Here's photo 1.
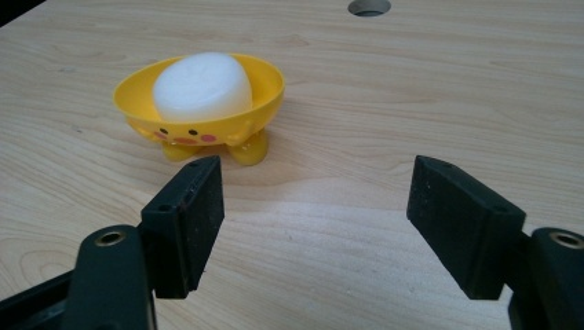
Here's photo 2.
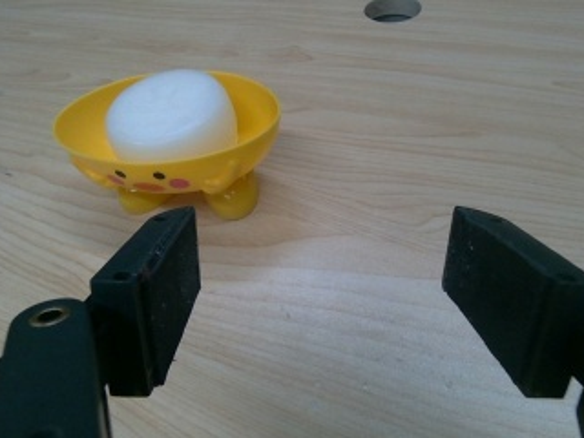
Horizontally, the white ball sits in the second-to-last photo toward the left.
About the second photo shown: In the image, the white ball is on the left.
